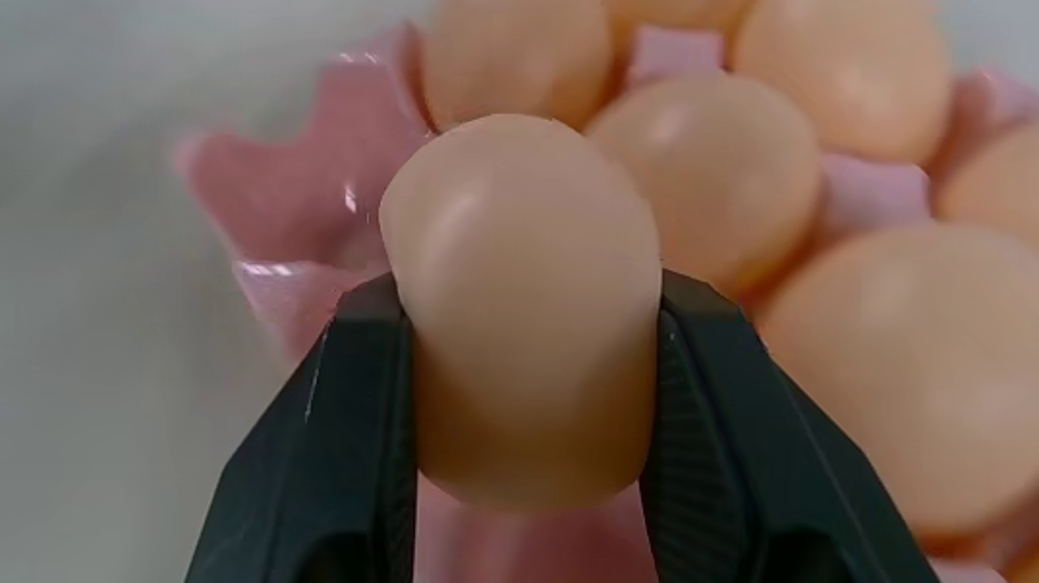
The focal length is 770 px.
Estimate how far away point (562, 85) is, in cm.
13.9
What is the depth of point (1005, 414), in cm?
9.0
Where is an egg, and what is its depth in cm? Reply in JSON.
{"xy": [518, 234], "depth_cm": 7.5}
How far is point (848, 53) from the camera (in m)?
0.133
